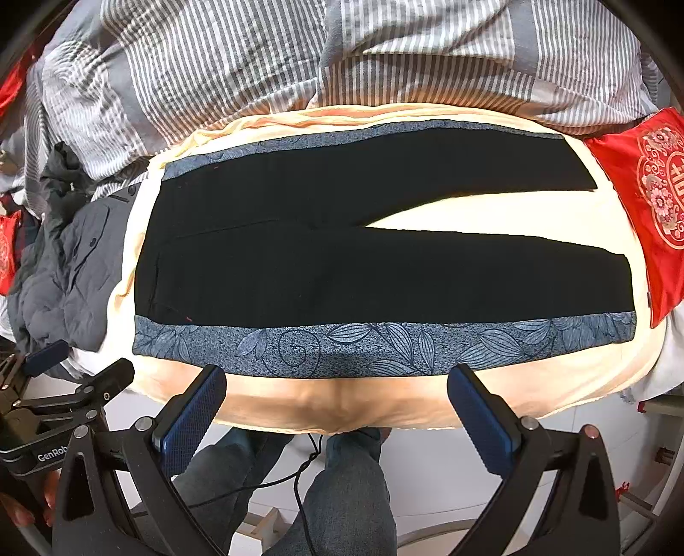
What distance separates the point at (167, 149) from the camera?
around 41.2 centimeters
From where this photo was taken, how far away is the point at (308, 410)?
around 30.7 centimeters
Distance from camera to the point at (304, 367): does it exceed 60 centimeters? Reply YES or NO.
NO
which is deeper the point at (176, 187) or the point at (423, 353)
the point at (176, 187)
